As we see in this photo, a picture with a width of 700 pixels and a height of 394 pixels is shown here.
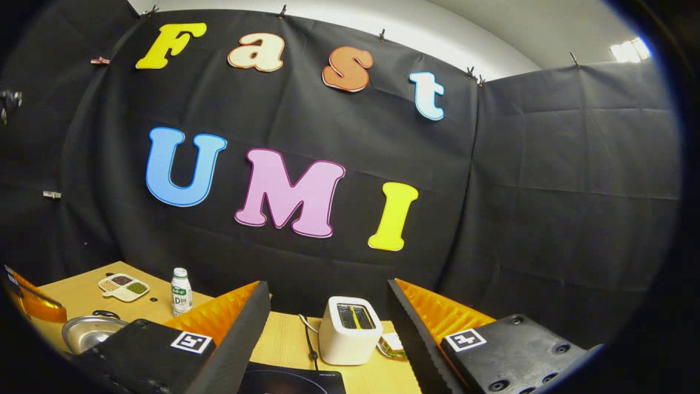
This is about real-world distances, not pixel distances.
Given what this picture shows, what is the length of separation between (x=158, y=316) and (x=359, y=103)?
119.4 centimetres

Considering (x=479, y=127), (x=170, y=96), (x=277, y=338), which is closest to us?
(x=277, y=338)

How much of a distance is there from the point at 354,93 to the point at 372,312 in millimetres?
963

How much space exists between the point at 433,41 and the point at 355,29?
59.2cm

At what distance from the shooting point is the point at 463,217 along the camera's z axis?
110.2cm

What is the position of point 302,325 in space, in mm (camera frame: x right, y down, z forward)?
(-144, 491, 683)

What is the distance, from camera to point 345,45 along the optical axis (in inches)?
38.49

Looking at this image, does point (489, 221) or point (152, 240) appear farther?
point (489, 221)

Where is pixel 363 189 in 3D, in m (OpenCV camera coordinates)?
(0.056, -0.033, 0.968)

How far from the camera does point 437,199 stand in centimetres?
106.7

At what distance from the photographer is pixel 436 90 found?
1109 mm

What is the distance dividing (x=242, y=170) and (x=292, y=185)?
0.21m

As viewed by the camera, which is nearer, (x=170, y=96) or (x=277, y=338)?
(x=277, y=338)

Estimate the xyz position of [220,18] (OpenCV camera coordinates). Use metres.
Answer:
(-0.625, -0.998, 0.732)

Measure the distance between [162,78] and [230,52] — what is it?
0.34 metres

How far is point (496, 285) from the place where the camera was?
0.85 m

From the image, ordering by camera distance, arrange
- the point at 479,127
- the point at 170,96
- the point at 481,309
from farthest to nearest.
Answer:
the point at 479,127
the point at 481,309
the point at 170,96

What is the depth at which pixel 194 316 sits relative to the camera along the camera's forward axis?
0.289 ft

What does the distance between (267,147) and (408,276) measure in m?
0.88

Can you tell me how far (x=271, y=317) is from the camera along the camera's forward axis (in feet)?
2.26

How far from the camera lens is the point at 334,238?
930 millimetres

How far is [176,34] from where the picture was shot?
2.119 ft

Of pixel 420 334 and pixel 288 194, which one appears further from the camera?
pixel 288 194
